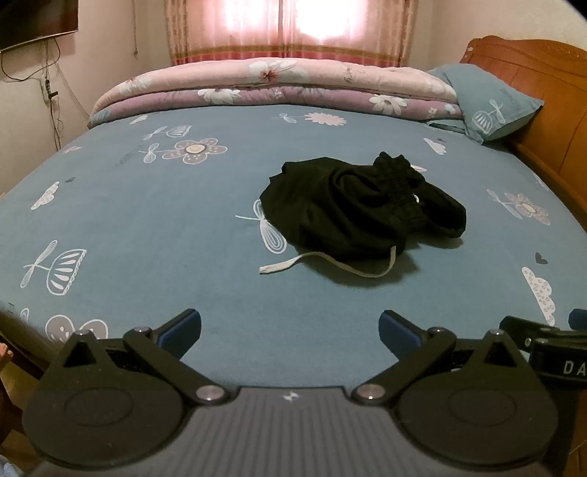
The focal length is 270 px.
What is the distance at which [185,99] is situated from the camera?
3.301 ft

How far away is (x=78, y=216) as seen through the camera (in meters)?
0.456

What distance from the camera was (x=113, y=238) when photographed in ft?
1.337

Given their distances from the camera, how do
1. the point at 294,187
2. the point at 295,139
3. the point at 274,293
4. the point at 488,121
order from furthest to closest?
the point at 488,121
the point at 295,139
the point at 294,187
the point at 274,293

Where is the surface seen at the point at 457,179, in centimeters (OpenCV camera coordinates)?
(44.3, -18.2, 61.4)

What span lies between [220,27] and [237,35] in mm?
195

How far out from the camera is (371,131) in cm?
82.9

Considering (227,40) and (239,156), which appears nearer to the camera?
(239,156)

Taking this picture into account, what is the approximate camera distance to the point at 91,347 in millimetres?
67

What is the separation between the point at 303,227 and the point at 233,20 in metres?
2.543

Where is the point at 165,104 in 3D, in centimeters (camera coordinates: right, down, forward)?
(-56.0, -64.3, 101.1)

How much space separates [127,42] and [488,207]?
279.6 centimetres

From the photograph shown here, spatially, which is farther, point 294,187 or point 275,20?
point 275,20

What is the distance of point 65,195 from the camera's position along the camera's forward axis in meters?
0.520

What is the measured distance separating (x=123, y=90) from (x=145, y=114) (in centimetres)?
21.9

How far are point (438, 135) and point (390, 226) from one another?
2.749ft

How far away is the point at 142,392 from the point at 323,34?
2692 mm

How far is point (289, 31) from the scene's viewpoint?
186.3cm

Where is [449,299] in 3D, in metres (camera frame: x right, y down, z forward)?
(0.227, 0.073, 0.339)

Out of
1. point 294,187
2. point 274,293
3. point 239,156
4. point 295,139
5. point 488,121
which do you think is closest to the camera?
point 274,293

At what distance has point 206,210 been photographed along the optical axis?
467 mm

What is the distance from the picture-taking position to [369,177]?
0.352 meters
